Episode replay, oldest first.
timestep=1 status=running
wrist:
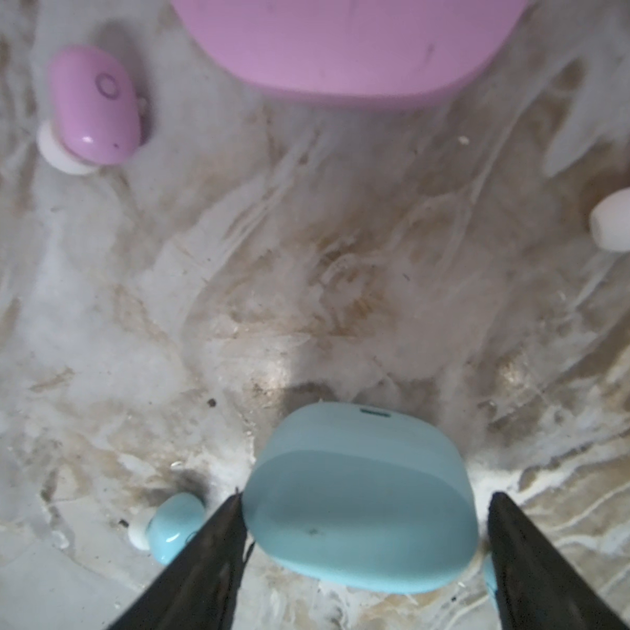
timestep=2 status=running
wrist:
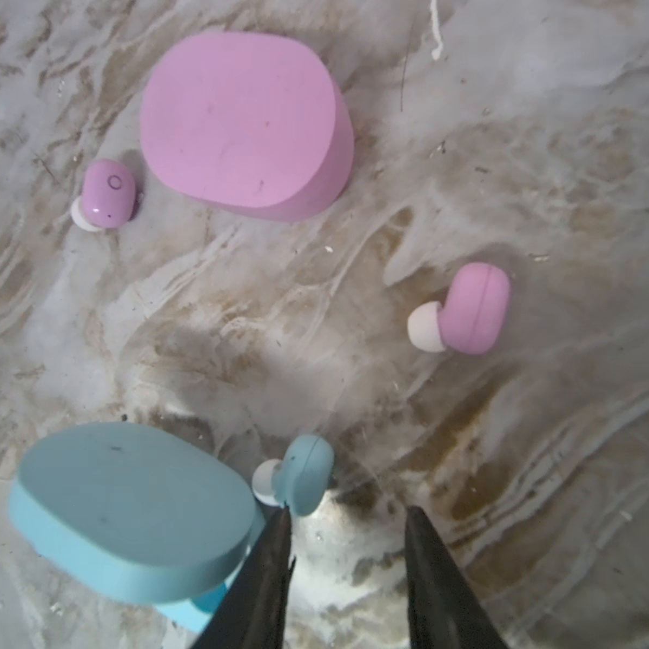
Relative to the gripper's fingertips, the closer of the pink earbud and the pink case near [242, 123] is the pink case.
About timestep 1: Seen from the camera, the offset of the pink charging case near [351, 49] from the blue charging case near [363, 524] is 0.002 metres to the left, 0.085 metres up and 0.027 metres back.
